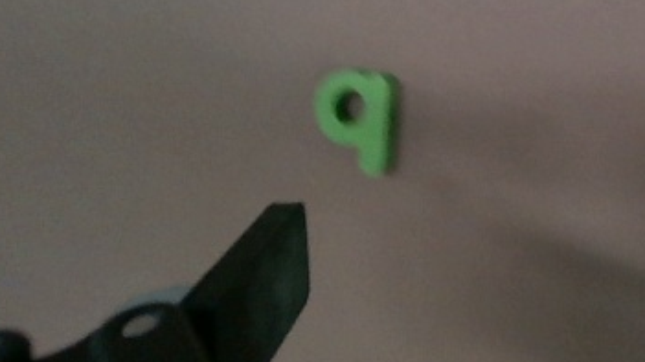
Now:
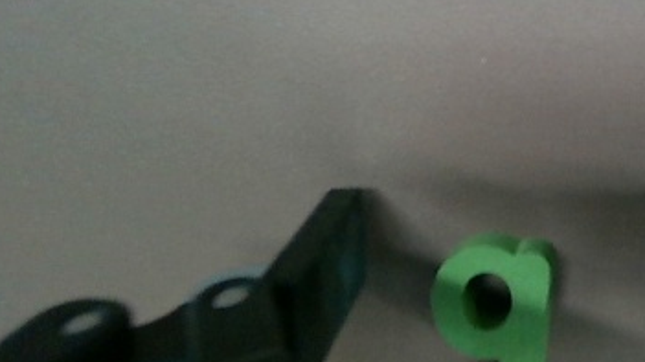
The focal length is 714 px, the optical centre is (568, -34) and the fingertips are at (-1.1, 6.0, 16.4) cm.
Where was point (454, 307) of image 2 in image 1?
[327, 109]
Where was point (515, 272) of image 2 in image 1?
[366, 88]
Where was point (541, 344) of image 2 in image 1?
[385, 135]
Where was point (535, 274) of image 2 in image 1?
[380, 90]
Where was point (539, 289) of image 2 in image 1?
[382, 99]
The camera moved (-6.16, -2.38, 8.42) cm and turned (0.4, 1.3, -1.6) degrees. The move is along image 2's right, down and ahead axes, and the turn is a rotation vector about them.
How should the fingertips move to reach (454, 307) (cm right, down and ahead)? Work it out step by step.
In image 1: (327, 109)
Lens distortion: small
With the camera's turn undone = (327, 109) rotated by (-0.4, -1.3, 1.6) degrees = (304, 108)
Disparity in y = 108 - 307 = -199 px
Pixels from centre = 108 - (-34) = 142 px
Depth = (focal length * move down - pixels from centre * move ahead) / disparity = (714 * (-2.38) - 142 * 8.42) / (-199) = (-1699.32 - 1195.64) / (-199) = -2894.96 / (-199) = 14.5 cm
Right of the camera = (x - centre x) * depth / focal length = (454 - 568) * 14.5 / 714 = -2.3 cm
Down from the camera = (y - centre y) * depth / focal length = (307 - (-34)) * 14.5 / 714 = 6.9 cm
From the fingertips = (right, down, depth) - fingertips = (-2.3, 6.9, 14.5) - (-1.1, 6.0, 16.4) = (-1.2, 0.9, -1.9) cm
If I closed now, would that point be between the fingertips? yes
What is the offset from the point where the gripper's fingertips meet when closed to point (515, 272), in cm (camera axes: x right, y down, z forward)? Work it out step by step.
In image 1: (366, 88)
Lens distortion: small
With the camera's turn undone = (366, 88) rotated by (-0.4, -1.3, 1.6) degrees = (345, 88)
Disparity in y = 88 - 272 = -184 px
Pixels from centre = 88 - (-34) = 122 px
Depth = (focal length * move down - pixels from centre * move ahead) / disparity = (714 * (-2.38) - 122 * 8.42) / (-184) = (-1699.32 - 1027.24) / (-184) = -2726.56 / (-184) = 14.8 cm
Right of the camera = (x - centre x) * depth / focal length = (515 - 568) * 14.8 / 714 = -1.1 cm
Down from the camera = (y - centre y) * depth / focal length = (272 - (-34)) * 14.8 / 714 = 6.3 cm
From the fingertips = (right, down, depth) - fingertips = (-1.1, 6.3, 14.8) - (-1.1, 6.0, 16.4) = (0.0, 0.3, -1.6) cm
If I closed now, would that point be between the fingertips? yes
